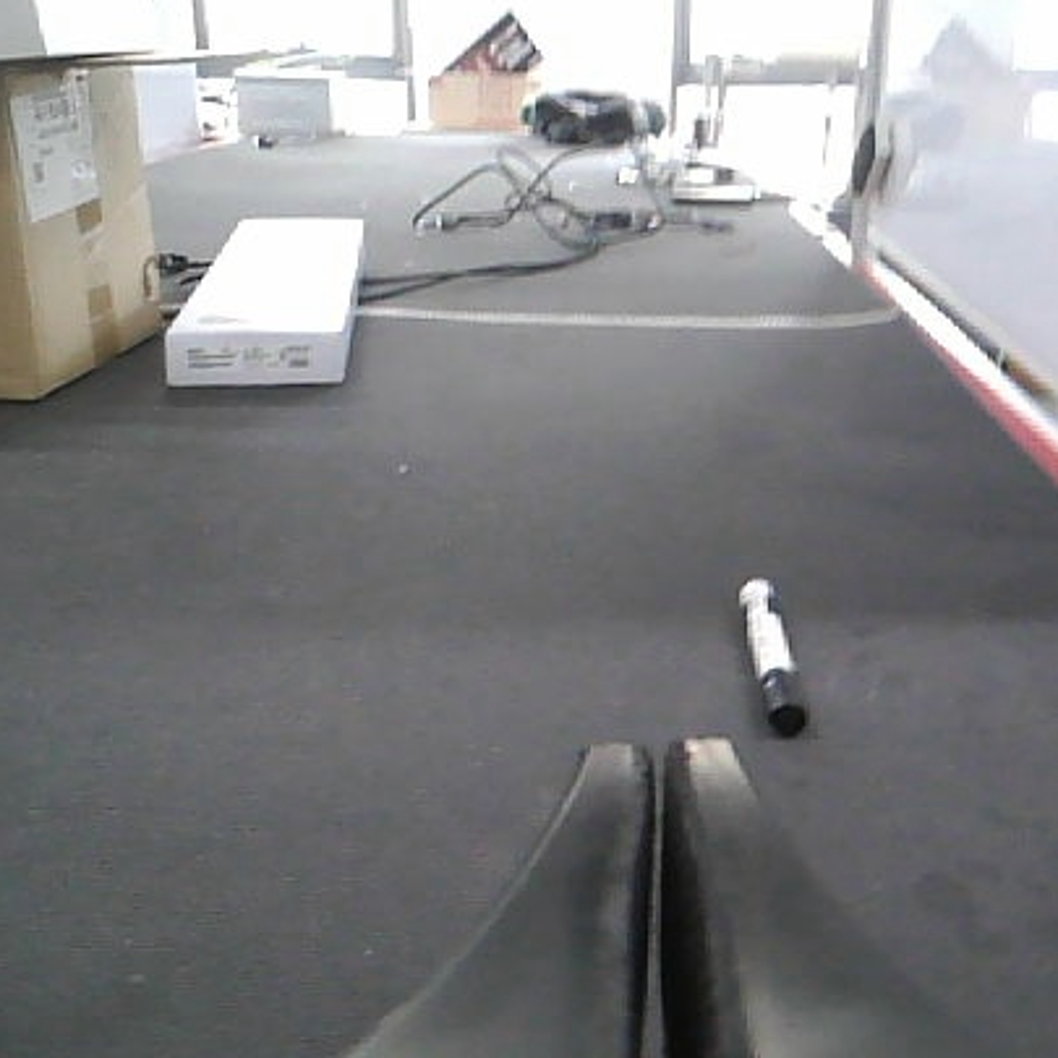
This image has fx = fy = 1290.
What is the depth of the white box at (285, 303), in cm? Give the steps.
True span: about 14.2 cm
Endpoints: (189, 303), (356, 303)
Apparent span = 356 - 189 = 167 px
Distance from the camera = focal length * true span / apparent span = 1290 * 14.2 / 167 = 109.7 cm
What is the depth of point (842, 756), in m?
0.558
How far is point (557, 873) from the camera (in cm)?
9.1
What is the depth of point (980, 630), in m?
0.677
